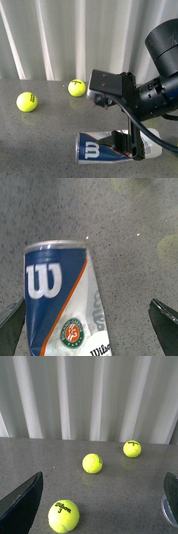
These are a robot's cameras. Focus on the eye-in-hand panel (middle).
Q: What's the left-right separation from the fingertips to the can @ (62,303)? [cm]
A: Left 1.8 centimeters.
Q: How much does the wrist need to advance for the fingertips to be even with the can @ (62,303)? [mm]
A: 22 millimeters.
